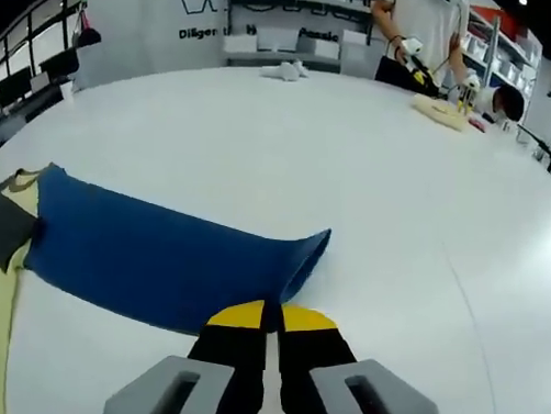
Where along the depth axis is the surface at 192,51, counting from the camera?

199.0 centimeters

how much farther is the surface at 255,19 compared to the surface at 225,295

166.5 centimeters

How far back from the lens is the surface at 383,205?

24.0 centimeters

Guess how far the surface at 104,180 is from the lens.

24.3 centimeters

What's the z-distance of the surface at 225,149 from the camera?

30.5 centimeters

